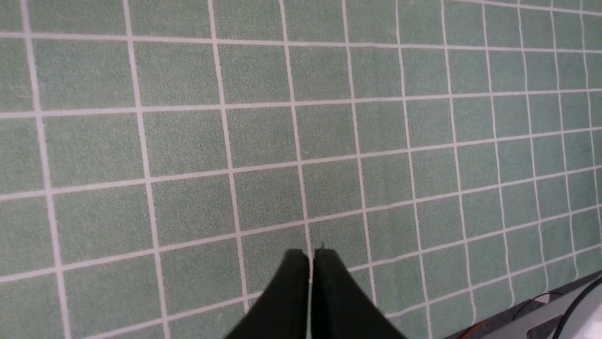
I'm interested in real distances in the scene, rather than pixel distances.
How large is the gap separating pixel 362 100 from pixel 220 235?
13.7 centimetres

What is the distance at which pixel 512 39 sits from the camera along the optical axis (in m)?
0.383

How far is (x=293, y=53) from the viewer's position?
27.8 centimetres

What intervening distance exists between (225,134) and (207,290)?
0.092 metres

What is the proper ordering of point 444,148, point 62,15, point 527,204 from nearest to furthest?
point 62,15
point 444,148
point 527,204

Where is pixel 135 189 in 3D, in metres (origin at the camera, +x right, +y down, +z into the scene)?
(-0.090, 0.008, 0.231)

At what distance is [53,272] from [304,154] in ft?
0.508

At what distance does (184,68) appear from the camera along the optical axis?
0.245 meters

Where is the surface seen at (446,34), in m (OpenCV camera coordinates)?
(0.116, -0.113, 0.344)

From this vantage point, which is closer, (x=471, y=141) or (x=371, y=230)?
(x=371, y=230)

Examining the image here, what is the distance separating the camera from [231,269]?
0.255 meters

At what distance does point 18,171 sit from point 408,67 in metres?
0.261

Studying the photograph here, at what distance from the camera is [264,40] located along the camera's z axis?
0.269 metres

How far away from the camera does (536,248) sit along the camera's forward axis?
39.0cm

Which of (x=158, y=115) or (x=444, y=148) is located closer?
(x=158, y=115)

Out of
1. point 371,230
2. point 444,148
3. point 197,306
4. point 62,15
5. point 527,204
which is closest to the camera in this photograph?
point 62,15

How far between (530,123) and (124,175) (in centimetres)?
34.8

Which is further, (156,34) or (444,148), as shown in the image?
(444,148)

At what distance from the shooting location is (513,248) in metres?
0.375

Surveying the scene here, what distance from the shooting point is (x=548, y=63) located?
0.407 m

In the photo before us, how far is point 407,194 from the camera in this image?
1.052 ft

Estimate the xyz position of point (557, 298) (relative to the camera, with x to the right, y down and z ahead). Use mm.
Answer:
(274, 133, 458)

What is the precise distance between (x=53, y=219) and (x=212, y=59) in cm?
12.2
